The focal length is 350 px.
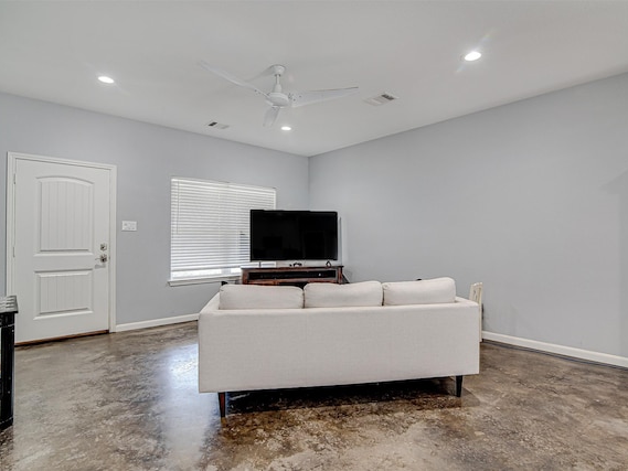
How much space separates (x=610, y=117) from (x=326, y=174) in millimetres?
3800

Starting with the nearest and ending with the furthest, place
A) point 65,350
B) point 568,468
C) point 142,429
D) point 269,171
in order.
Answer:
1. point 568,468
2. point 142,429
3. point 65,350
4. point 269,171

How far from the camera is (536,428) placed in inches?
80.3

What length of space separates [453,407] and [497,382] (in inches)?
26.3

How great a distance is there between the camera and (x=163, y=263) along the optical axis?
4639 mm

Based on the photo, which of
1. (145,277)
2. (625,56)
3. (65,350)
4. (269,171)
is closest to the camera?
(625,56)

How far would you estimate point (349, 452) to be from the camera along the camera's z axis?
1.83 m

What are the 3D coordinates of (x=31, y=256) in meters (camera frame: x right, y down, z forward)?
(-2.96, 0.22, 3.74)

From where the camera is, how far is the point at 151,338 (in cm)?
401

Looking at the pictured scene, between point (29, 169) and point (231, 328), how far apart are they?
3.16 metres

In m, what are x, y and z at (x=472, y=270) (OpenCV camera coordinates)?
(1.86, 0.41, 3.99)

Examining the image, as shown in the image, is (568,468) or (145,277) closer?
(568,468)

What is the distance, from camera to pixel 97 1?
2.19 meters

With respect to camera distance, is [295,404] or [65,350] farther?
[65,350]

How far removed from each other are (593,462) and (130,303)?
4532 mm

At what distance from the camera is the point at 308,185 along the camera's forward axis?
246 inches

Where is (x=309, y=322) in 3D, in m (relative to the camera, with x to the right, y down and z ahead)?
(-0.03, 0.57, 2.26)

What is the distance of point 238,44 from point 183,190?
2.67m

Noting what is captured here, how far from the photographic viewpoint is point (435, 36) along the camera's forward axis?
250 cm

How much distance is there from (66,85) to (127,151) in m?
1.03

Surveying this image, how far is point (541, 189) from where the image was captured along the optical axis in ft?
11.4

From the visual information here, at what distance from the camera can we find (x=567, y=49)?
2.63 m

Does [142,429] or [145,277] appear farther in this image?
[145,277]
